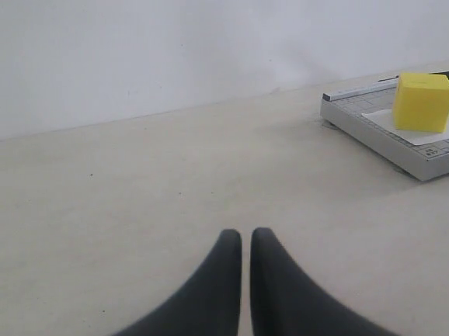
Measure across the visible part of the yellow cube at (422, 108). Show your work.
Real size: about 8.1 cm
Opposite edges: (421, 131), (425, 73)
Size in pixels = sqrt((425 - 421)^2 + (131 - 73)^2) = 58 px
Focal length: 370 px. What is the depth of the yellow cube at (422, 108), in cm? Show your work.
Distance = focal length * real size / size in pixels = 370 * 8.1 / 58 = 51.7 cm
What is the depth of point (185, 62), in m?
0.649
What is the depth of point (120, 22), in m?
0.579
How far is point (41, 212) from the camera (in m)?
0.435
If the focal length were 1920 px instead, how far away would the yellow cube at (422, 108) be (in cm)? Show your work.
Distance = focal length * real size / size in pixels = 1920 * 8.1 / 58 = 268.1 cm
